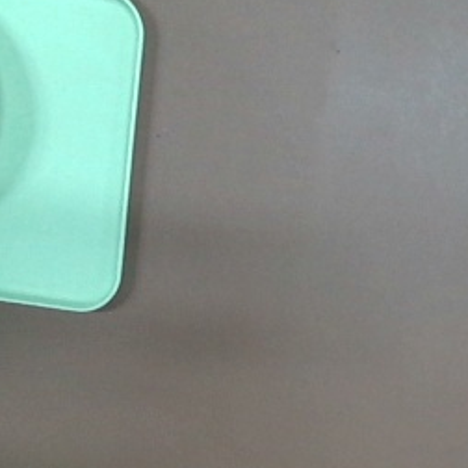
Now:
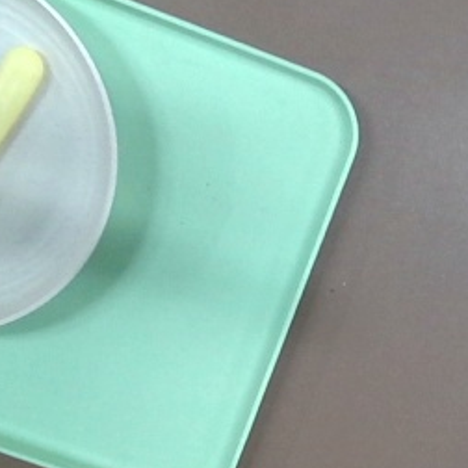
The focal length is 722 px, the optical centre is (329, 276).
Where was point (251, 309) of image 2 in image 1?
[105, 160]
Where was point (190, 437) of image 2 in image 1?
[86, 261]
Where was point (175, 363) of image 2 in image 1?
[63, 210]
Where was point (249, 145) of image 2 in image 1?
[76, 48]
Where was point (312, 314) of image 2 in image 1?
[148, 155]
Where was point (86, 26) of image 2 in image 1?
out of view
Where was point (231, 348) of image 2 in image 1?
[98, 191]
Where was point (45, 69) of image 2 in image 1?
out of view
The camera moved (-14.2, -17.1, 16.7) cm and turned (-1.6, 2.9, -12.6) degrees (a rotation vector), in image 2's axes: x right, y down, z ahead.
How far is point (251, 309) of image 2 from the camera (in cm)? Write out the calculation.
Same point in image 1: (105, 160)
Lens distortion: small
With the camera's turn undone = (105, 160) rotated by (1.6, -2.9, 12.6) degrees = (97, 86)
Shift in y = 86 − 309 = -223 px
Pixels from centre = 86 − 276 = -190 px
Depth = (focal length × move down − pixels from centre × move ahead) ÷ shift = (722 × (-17.1) − (-190) × 16.7) ÷ (-223) = (-12346.2 − (-3173)) ÷ (-223) = -9173.2 ÷ (-223) = 41.1 cm
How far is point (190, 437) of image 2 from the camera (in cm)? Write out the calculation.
Same point in image 1: (86, 261)
Lens distortion: small
With the camera's turn undone = (86, 261) rotated by (1.6, -2.9, 12.6) degrees = (56, 183)
Shift in y = 183 − 437 = -254 px
Pixels from centre = 183 − 276 = -93 px
Depth = (focal length × move down − pixels from centre × move ahead) ÷ shift = (722 × (-17.1) − (-93) × 16.7) ÷ (-254) = (-12346.2 − (-1553.1)) ÷ (-254) = -10793.1 ÷ (-254) = 42.5 cm
